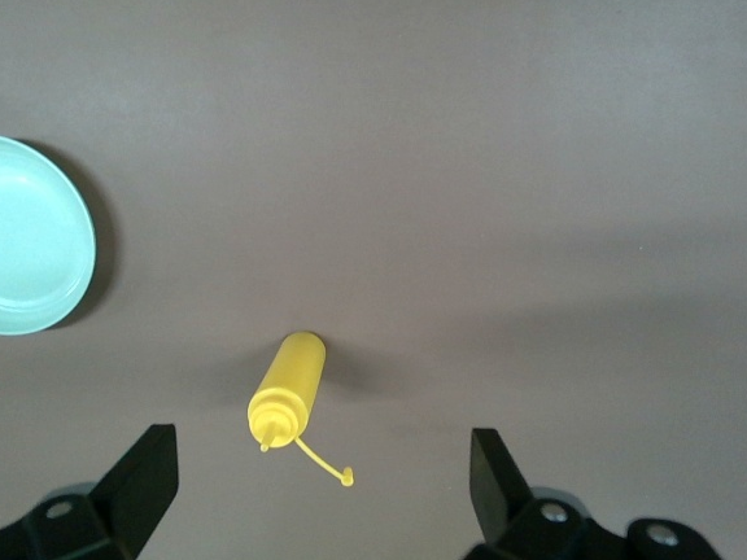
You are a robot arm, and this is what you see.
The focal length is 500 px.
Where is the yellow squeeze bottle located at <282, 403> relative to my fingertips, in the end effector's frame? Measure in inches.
1.8 inches to the left, then 3.0 inches down, then 8.1 inches forward

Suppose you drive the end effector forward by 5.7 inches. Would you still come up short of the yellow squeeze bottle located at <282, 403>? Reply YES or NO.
YES

